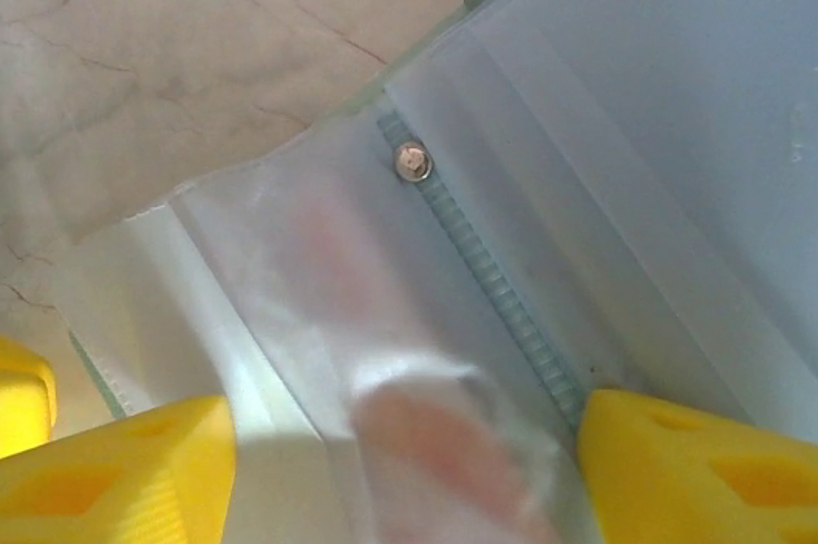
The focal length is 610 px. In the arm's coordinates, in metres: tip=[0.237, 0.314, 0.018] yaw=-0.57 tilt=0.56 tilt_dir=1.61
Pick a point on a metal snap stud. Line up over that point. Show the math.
Metal snap stud: pixel (412, 158)
Going straight down, the gripper lands at: (426, 408)
Offset right in the picture: about -0.003 m
Offset up in the picture: about 0.041 m
Picture right, in the arm's axes = (cos(yaw), sin(yaw)) = (cos(-0.57), sin(-0.57)) = (0.842, -0.540)
Picture up, in the arm's axes = (-sin(yaw), cos(yaw)) = (0.540, 0.842)
Move = offset right * picture right + offset up * picture up = -0.003 * (0.842, -0.540) + 0.041 * (0.540, 0.842) = (0.020, 0.036) m
Target = tip + move = (0.237, 0.314) + (0.020, 0.036) = (0.257, 0.350) m
Length of the move = sqrt(0.020^2 + 0.036^2) = 0.041 m
Already lined up (within 0.02 m)? 0.041 >= 0.02, so no
